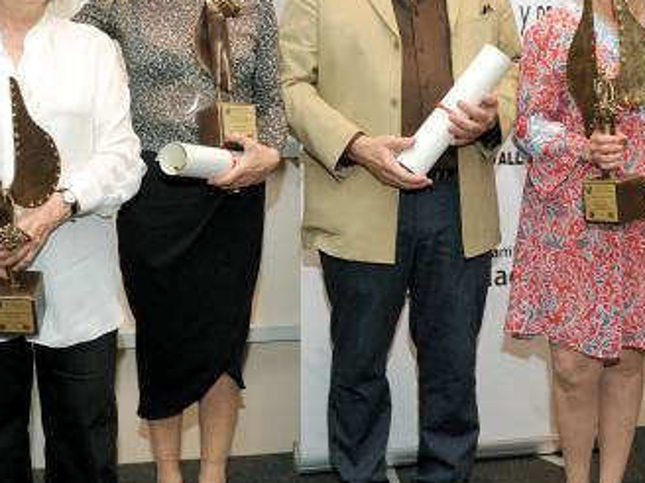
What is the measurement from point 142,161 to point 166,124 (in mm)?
137

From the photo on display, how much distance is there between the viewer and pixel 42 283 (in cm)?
227

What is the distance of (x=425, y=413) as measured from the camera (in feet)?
9.21

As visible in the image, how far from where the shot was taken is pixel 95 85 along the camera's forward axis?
2319 mm

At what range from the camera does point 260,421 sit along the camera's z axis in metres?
3.54

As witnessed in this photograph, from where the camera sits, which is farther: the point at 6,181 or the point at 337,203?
the point at 337,203

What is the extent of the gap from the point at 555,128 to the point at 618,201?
0.83 feet

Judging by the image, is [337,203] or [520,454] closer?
[337,203]

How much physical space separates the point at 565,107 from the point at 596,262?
0.37 m

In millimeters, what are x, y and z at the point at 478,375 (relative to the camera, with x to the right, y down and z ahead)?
(475, 411, 3420)

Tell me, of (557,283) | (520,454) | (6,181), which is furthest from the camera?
(520,454)

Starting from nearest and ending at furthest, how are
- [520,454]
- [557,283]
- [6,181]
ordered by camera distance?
[6,181] → [557,283] → [520,454]

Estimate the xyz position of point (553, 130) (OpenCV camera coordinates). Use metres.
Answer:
(0.53, -0.26, 2.59)

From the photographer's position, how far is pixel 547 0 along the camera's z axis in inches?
129

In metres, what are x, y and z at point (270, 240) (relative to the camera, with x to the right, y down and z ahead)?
(-0.17, 0.00, 3.49)

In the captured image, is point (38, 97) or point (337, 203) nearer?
point (38, 97)

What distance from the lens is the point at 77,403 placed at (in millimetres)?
2394

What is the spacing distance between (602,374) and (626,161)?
1.88ft

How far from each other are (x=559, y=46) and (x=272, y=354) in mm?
1431

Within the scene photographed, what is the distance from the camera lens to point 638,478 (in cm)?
334

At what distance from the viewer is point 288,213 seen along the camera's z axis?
346 cm

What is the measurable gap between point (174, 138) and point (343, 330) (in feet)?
2.10

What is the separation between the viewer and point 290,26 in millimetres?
2663
